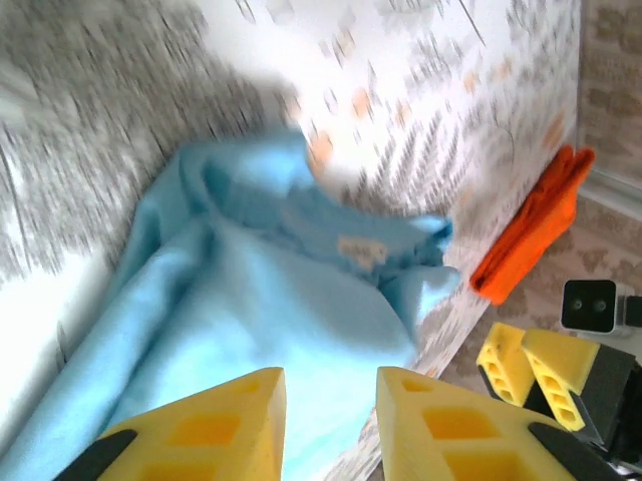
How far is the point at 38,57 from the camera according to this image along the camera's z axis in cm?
7.5

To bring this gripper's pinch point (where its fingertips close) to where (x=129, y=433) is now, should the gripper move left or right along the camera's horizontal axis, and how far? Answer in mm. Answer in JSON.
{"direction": "left", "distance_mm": 33}

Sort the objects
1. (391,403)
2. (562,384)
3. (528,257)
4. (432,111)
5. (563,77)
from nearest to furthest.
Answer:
1. (391,403)
2. (432,111)
3. (562,384)
4. (563,77)
5. (528,257)

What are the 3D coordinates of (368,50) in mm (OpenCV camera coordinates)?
(16, -68, 138)

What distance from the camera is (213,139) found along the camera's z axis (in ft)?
0.37

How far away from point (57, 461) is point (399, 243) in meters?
0.19

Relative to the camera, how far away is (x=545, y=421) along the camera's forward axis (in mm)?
64

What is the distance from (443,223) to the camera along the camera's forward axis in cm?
27.7

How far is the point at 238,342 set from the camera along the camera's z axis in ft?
0.40

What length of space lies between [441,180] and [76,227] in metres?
0.21

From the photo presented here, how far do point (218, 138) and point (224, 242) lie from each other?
0.099ft

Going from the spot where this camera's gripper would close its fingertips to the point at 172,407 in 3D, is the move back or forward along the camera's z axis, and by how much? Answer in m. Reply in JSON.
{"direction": "back", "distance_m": 0.023}

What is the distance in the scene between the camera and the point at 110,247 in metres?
0.11

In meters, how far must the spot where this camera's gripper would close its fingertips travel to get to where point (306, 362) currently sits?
0.05

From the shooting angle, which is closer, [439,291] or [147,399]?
[147,399]

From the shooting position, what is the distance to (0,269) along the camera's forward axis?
0.09 metres

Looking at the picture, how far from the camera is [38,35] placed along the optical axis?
7.3 cm

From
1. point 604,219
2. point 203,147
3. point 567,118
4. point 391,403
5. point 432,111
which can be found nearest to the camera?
point 391,403

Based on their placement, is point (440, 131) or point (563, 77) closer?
point (440, 131)

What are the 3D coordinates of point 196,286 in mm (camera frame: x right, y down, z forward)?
(-38, 13, 115)

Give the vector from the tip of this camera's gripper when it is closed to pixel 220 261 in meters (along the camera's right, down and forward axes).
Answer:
(-0.032, -0.028, 0.021)

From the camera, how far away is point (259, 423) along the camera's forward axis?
65 millimetres

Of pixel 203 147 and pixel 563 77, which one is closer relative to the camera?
pixel 203 147

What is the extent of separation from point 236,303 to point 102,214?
0.143ft

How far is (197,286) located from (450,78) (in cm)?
15.4

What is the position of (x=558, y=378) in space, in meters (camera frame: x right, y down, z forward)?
(0.136, 0.080, 0.225)
